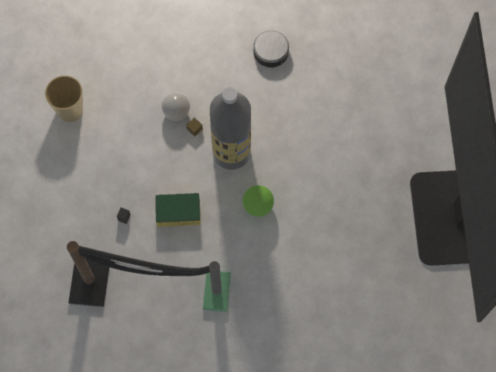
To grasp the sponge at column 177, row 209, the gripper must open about 0.10 m.
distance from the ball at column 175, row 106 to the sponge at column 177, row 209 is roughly 0.24 m
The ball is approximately 0.07 m in width.
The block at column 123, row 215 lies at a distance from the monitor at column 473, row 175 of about 0.77 m.
